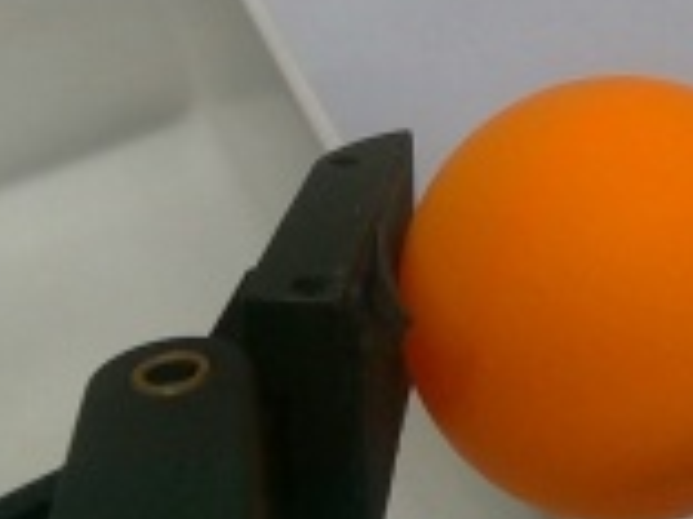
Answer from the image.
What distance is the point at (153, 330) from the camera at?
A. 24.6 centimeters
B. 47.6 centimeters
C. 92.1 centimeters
A
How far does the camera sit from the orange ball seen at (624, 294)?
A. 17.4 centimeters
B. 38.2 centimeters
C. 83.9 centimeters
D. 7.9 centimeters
D
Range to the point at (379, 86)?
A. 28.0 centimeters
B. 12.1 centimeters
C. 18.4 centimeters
A
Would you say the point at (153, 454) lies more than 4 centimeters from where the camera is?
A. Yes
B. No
A
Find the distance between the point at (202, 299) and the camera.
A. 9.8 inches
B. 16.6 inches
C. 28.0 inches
A
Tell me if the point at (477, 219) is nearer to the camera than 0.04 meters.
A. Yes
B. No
B
